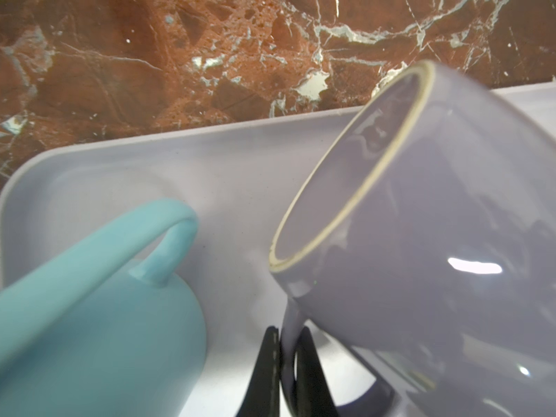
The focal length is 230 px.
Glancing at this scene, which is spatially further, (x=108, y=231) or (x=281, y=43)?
(x=281, y=43)

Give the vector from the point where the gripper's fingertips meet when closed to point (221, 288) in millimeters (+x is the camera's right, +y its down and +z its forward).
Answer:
(-34, -9, 36)

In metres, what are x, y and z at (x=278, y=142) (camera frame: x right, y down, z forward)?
(0.001, -0.035, 0.134)

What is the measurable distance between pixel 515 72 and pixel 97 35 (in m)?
0.261

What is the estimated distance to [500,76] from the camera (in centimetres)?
14.3

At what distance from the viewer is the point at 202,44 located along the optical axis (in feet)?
0.473

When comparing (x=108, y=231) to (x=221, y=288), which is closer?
(x=108, y=231)

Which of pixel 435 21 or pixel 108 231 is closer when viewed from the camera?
pixel 108 231

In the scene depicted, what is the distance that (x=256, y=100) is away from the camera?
0.464 feet

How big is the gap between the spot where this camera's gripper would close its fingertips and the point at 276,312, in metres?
0.035

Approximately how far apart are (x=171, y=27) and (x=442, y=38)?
17.0 cm

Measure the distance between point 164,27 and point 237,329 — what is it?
0.562 feet

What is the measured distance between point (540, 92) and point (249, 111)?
6.89 inches

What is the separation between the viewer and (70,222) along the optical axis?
0.132 m

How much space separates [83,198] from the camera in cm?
13.3

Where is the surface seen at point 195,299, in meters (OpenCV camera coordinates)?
(-0.044, 0.045, 0.128)

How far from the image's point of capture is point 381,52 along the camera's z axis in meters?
0.144

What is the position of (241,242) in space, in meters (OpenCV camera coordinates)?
(-0.020, 0.017, 0.132)

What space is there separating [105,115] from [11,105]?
53 millimetres

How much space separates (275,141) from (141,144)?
7.1cm

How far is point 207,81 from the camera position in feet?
0.467

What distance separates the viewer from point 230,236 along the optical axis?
0.132m

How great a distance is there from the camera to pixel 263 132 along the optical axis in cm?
13.2

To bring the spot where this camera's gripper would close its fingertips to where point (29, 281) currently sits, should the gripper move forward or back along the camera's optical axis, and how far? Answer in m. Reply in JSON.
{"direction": "back", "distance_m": 0.038}

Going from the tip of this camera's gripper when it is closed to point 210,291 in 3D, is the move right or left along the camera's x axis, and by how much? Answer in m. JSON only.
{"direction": "left", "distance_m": 0.041}
